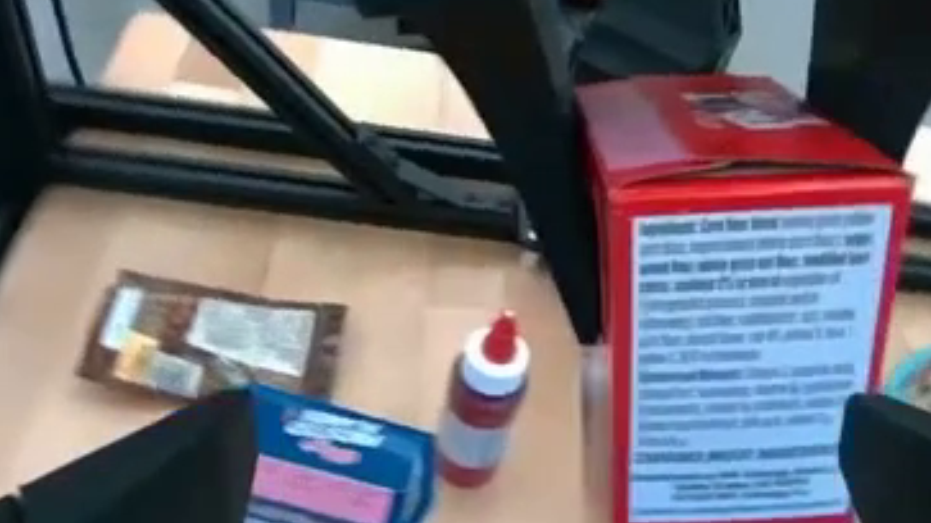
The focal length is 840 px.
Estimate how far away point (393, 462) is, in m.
0.283
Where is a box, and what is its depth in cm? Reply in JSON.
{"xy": [755, 201], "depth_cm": 11.9}
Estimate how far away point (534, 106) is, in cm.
14.7
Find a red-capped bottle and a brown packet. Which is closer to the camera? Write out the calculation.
Red-capped bottle: pixel (493, 365), depth ≈ 35.5 cm
Brown packet: pixel (185, 339), depth ≈ 42.8 cm
Depths: 35.5 < 42.8
Closer to the camera: red-capped bottle
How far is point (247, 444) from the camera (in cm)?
10.5
